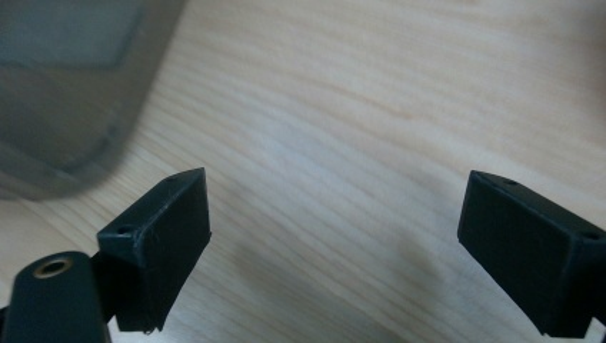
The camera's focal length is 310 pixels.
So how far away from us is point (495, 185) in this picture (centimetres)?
8 cm
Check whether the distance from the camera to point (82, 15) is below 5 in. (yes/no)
No
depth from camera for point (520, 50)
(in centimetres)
16 cm
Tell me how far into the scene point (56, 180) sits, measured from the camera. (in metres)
0.13 m
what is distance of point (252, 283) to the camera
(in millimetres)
110 mm
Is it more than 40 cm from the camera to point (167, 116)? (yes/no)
No
